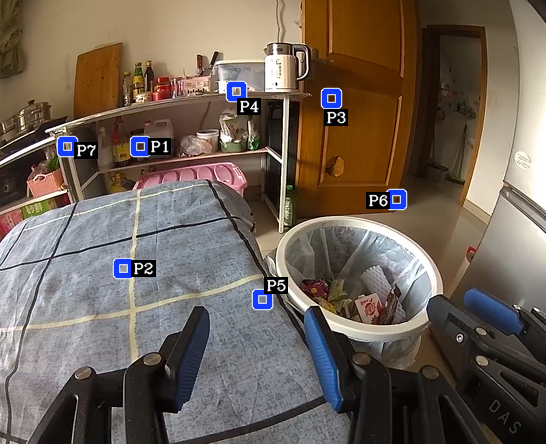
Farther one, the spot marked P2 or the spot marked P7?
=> the spot marked P7
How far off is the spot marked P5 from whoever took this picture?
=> 25 cm
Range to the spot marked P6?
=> 159 cm
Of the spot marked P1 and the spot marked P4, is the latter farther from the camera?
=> no
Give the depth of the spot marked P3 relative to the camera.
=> 114 cm
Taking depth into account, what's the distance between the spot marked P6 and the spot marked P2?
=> 171 cm
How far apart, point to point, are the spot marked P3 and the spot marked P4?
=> 50 cm
